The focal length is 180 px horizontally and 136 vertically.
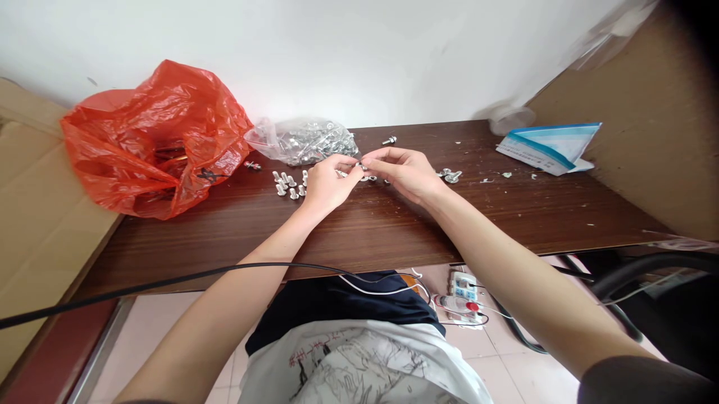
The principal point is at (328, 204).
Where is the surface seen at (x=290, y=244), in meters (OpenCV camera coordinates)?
(-0.041, 0.057, 0.196)

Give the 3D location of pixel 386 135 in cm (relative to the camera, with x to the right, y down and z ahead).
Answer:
(13.0, -20.4, 40.4)

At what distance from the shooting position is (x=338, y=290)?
0.34 metres

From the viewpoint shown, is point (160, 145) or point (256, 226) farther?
point (160, 145)

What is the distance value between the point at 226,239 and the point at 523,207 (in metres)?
0.45

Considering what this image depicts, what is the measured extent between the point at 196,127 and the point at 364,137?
359 millimetres

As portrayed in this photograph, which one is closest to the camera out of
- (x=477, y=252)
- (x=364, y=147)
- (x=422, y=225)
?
(x=477, y=252)

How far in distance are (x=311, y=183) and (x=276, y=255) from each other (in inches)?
4.70

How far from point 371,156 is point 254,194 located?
0.667 feet

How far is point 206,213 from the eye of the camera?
0.909ft

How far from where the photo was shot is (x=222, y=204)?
28.9 centimetres

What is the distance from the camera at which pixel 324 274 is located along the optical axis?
0.731 ft

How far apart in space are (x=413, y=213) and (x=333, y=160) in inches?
6.30

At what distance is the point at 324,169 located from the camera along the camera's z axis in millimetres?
225

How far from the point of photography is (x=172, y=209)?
262mm

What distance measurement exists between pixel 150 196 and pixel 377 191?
0.38m

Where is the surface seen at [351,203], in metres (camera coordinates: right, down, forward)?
(0.037, -0.002, 0.287)

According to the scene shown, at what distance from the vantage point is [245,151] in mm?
310

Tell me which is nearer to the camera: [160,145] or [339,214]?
[339,214]

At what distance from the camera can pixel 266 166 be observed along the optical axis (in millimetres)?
353

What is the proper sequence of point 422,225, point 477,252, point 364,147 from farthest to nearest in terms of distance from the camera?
point 364,147
point 422,225
point 477,252

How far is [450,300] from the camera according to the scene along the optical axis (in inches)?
27.53
